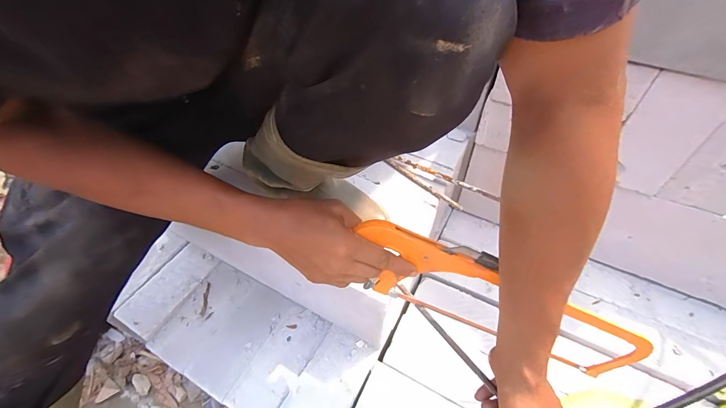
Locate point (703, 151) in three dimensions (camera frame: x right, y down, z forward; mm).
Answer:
(481, -74, 461)

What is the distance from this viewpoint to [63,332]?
0.40 m

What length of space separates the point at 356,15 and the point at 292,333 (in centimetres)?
59.0

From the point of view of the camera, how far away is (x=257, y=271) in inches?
25.43

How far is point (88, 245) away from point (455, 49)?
44.7cm

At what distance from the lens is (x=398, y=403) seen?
53.3cm

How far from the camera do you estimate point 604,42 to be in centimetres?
18.1

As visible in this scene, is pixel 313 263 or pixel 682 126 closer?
pixel 313 263

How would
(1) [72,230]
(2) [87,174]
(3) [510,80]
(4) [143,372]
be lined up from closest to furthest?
1. (3) [510,80]
2. (2) [87,174]
3. (1) [72,230]
4. (4) [143,372]

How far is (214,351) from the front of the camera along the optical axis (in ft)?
1.99

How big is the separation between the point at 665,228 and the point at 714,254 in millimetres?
87

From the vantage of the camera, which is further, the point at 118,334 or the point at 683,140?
the point at 118,334

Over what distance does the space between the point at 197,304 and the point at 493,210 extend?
0.67 m

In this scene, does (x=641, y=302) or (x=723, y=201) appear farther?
(x=641, y=302)

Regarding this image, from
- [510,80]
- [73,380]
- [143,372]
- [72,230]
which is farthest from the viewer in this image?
[143,372]

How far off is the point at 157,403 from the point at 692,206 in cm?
108.9

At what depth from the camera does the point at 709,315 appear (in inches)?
23.80

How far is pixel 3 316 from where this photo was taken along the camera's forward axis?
0.37 m

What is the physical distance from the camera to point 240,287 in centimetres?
67.5

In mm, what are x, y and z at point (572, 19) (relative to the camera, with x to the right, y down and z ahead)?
(97, -86, 151)

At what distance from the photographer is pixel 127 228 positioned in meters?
0.39

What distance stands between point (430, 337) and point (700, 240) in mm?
487

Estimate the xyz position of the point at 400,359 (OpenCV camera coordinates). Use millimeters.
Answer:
(67, 275, 577)
